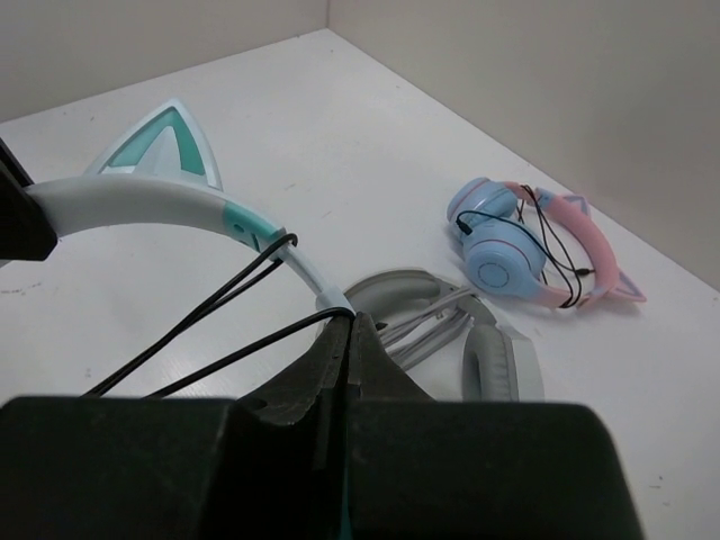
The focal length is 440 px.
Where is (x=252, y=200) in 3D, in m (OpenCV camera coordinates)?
(-0.142, -0.080, 0.536)

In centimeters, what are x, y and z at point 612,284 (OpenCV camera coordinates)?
(27.6, 2.0, 50.0)

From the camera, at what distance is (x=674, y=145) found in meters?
0.510

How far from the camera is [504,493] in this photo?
0.029 meters

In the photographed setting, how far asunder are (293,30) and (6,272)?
1.960ft

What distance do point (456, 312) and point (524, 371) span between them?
5.02 inches

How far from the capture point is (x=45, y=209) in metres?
0.163

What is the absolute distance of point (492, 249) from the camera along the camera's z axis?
453 mm

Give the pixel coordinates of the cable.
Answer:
[198, 313]

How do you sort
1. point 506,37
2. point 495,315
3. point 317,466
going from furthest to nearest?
point 506,37, point 495,315, point 317,466

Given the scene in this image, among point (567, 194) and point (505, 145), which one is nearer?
point (567, 194)

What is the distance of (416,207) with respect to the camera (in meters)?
0.570

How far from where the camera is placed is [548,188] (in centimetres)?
63.3

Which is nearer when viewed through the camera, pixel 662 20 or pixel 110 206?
pixel 110 206

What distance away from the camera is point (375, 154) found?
62.1 cm

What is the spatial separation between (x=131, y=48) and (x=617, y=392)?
0.748m

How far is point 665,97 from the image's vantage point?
0.492 meters

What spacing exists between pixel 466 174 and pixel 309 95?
274mm
